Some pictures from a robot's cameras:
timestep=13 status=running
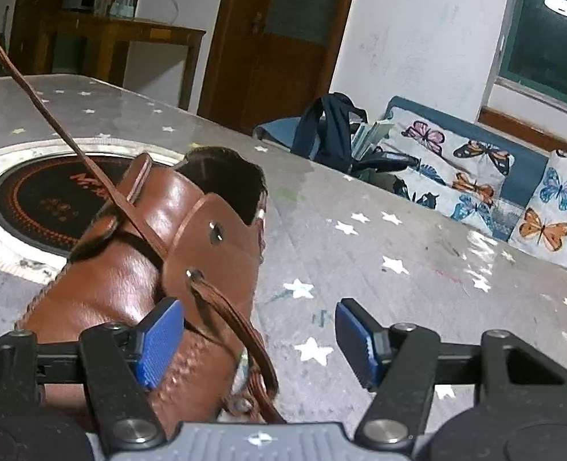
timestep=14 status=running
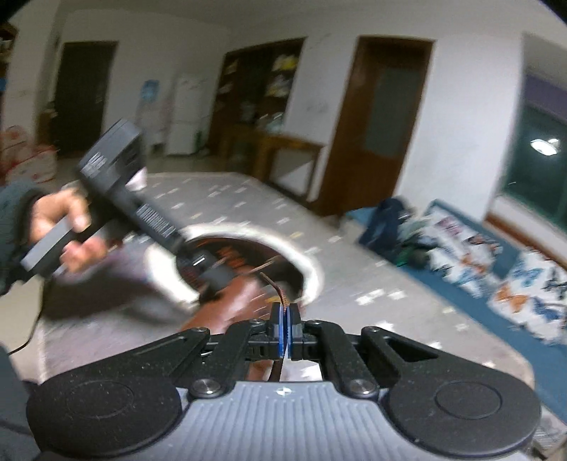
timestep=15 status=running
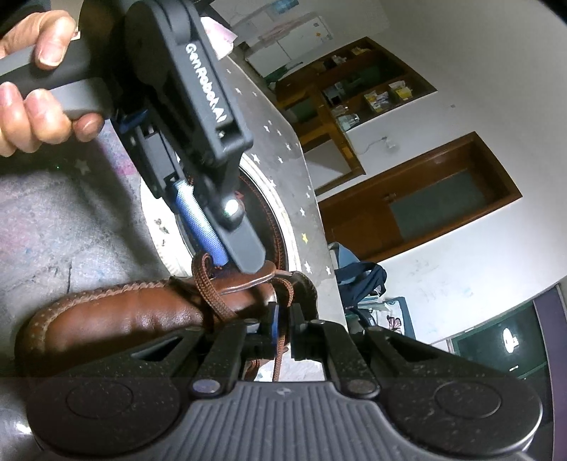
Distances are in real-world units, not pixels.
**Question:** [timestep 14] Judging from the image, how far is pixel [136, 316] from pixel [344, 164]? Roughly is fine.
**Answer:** 2.7 m

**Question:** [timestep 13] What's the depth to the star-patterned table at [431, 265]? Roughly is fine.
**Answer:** 0.4 m

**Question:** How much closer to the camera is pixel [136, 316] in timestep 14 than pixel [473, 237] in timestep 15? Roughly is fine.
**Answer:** 1.4 m

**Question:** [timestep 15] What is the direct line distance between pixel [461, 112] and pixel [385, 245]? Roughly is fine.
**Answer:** 1.8 m

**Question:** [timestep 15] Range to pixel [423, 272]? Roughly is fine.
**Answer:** 1.9 m

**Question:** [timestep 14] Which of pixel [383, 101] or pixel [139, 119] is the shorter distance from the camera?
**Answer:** pixel [383, 101]

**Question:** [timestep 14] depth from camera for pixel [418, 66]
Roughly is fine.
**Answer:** 1.9 m

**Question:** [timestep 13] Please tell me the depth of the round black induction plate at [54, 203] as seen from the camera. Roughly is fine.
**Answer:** 0.3 m

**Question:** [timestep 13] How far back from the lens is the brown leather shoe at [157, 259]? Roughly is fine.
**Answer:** 0.2 m

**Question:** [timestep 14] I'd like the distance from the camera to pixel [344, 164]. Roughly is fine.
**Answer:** 2.7 m

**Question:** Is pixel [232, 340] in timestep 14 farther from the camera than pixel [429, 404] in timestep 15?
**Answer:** yep

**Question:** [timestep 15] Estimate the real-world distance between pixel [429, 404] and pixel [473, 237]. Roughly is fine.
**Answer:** 2.3 m

